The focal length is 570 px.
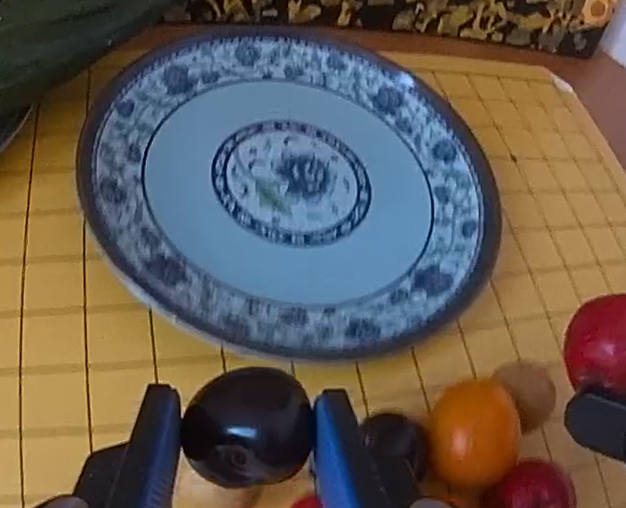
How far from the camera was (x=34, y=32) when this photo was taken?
7.85 inches

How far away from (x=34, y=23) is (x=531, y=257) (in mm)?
242

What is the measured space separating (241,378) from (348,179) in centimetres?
14.2

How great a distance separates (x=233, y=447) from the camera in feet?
0.36

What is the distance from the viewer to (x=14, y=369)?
171 millimetres

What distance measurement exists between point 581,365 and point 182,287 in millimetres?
130

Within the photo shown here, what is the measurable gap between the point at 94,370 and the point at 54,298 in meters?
0.03

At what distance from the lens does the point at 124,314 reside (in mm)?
193

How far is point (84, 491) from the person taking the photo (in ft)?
0.26

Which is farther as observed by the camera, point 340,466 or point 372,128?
point 372,128

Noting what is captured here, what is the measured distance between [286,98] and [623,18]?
1.008 ft

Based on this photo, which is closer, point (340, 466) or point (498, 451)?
point (340, 466)

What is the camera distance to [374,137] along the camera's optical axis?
0.860ft

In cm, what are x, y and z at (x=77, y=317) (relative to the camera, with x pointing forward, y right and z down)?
(18.8, -8.2, 2.3)

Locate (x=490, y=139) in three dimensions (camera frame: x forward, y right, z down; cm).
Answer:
(29.1, 9.6, -6.1)

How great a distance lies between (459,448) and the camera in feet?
0.55

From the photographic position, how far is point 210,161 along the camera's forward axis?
23.3 cm

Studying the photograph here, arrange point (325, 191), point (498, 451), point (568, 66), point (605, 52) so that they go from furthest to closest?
point (605, 52), point (568, 66), point (325, 191), point (498, 451)

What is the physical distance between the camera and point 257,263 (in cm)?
21.0

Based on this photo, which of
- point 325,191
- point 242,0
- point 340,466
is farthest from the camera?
point 242,0

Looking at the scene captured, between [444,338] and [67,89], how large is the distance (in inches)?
8.00

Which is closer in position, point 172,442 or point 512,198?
point 172,442

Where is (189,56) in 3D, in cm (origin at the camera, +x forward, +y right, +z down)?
(25.3, -5.7, -9.4)
